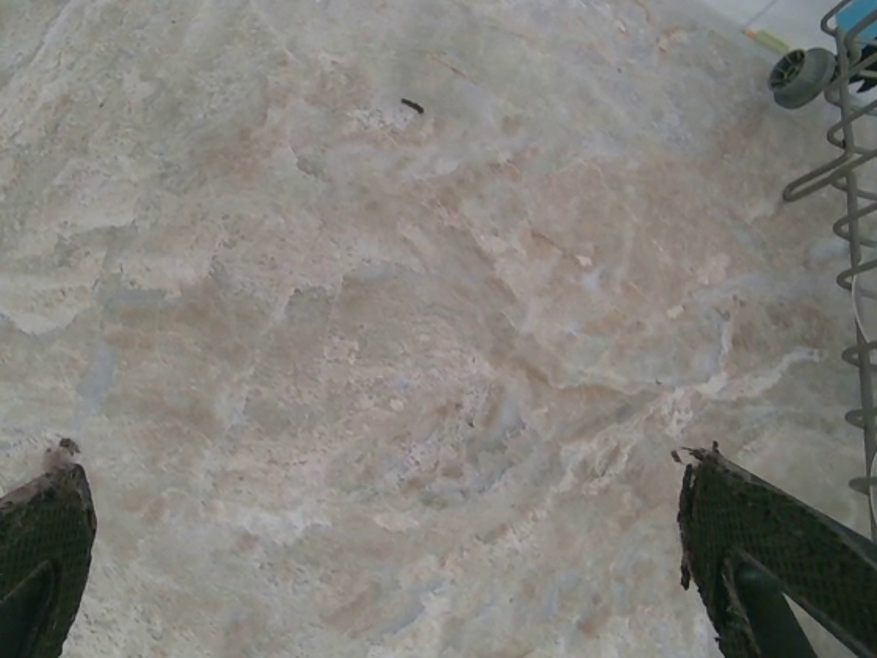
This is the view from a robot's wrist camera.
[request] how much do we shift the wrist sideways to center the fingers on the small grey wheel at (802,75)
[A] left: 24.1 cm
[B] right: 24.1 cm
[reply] [B] right: 24.1 cm
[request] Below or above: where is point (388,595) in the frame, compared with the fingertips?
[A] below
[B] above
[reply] [A] below
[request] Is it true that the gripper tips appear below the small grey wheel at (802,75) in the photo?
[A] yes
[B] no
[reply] [A] yes
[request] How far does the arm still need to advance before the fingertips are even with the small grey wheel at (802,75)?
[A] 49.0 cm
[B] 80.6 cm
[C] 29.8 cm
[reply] [C] 29.8 cm
